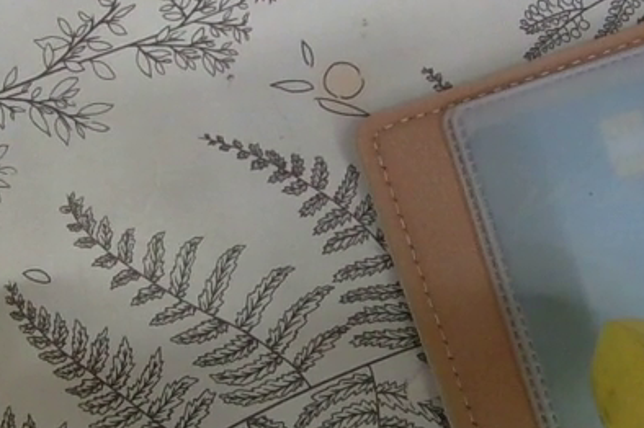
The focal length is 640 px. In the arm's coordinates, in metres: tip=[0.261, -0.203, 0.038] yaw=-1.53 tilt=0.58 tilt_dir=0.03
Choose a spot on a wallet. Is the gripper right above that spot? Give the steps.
Wallet: pixel (571, 191)
Where the gripper would land: (272, 329)
Gap right in the picture ≈ 0.054 m
Gap up in the picture ≈ 0.025 m
Picture right, in the arm's axes = (cos(yaw), sin(yaw)) = (cos(-1.53), sin(-1.53)) = (0.041, -0.999)
Picture up, in the arm's axes = (-sin(yaw), cos(yaw)) = (0.999, 0.041)
Move = gap right × picture right + gap up × picture up = 0.054 × (0.041, -0.999) + 0.025 × (0.999, 0.041) = (0.027, -0.053) m
Target = tip + move = (0.261, -0.203) + (0.027, -0.053) = (0.288, -0.256) m
Distance to move = √(0.027² + (-0.053)²) = 0.059 m
Lined up (within 0.02 m)? 0.059 ≥ 0.02, so no
